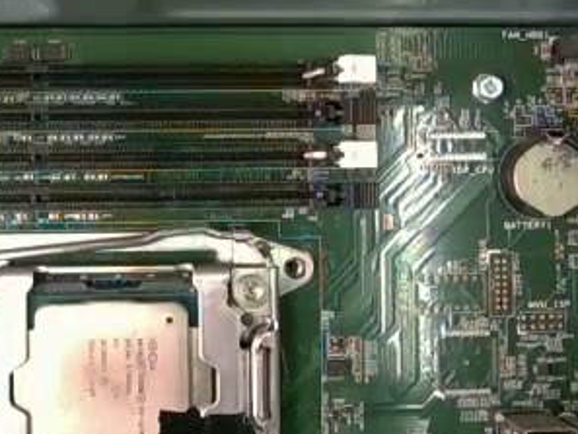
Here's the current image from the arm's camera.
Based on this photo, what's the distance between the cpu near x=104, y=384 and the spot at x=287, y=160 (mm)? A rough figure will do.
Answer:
72 millimeters
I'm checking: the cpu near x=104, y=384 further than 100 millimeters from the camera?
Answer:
Yes
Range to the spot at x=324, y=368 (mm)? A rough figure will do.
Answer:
208 millimeters
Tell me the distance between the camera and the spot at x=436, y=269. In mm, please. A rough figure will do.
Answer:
213 millimeters
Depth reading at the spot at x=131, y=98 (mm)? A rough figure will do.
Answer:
192 millimeters
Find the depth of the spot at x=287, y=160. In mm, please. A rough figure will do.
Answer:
200 millimeters
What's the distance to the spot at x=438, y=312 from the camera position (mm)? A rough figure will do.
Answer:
214 millimeters
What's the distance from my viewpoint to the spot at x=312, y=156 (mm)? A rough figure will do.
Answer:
200 millimeters
